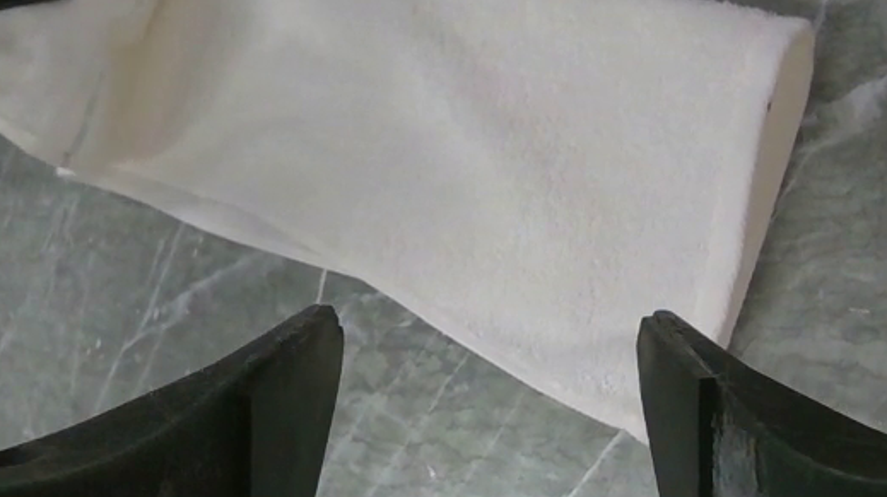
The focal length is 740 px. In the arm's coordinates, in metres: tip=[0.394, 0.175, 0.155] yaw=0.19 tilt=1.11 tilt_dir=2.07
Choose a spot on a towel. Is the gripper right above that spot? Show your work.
Towel: at (486, 140)
Going straight down, the gripper lands at: (717, 334)
Offset right in the picture ~ -0.100 m
Offset up in the picture ~ 0.087 m
Picture right, in the arm's axes = (cos(yaw), sin(yaw)) = (cos(0.19), sin(0.19)) = (0.982, 0.189)
Picture up, in the arm's axes = (-sin(yaw), cos(yaw)) = (-0.189, 0.982)
Move = offset right * picture right + offset up * picture up = -0.100 * (0.982, 0.189) + 0.087 * (-0.189, 0.982) = (-0.115, 0.067) m
Target = tip + move = (0.394, 0.175) + (-0.115, 0.067) = (0.279, 0.242) m
Distance to move = sqrt((-0.115)**2 + 0.067**2) = 0.133 m
Lined up (within 0.02 m)? 0.133 >= 0.02, so no
